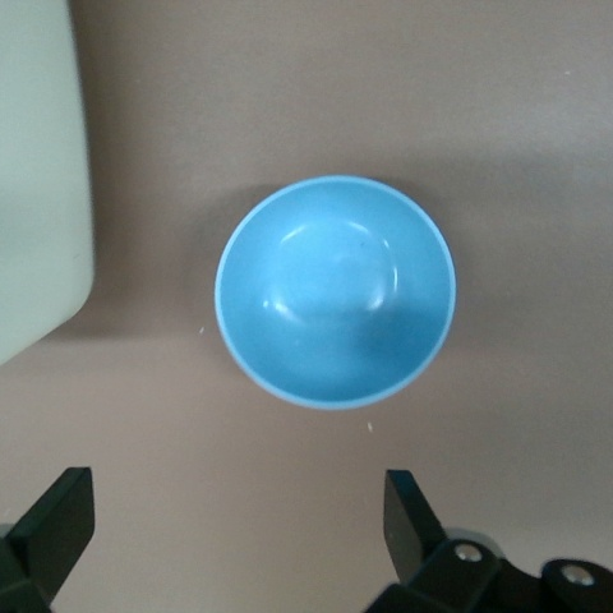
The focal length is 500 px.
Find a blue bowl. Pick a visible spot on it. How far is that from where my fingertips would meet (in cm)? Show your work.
Where the fingertips would meet: pixel (238, 499), depth ≈ 16.4 cm
Blue bowl: pixel (335, 286), depth ≈ 32.0 cm
Forward = object depth − fingertip depth = 32.0 − 16.4 = 15.6 cm
Right of the fingertips ≈ 5.3 cm
Down from the fingertips ≈ -7.9 cm
Total distance = √(forward² + right² + down²) = √(15.6² + 5.3² + (-7.9)²) = 18.3 cm
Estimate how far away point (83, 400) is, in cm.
36.2
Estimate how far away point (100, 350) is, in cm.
35.2
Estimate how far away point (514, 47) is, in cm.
28.7
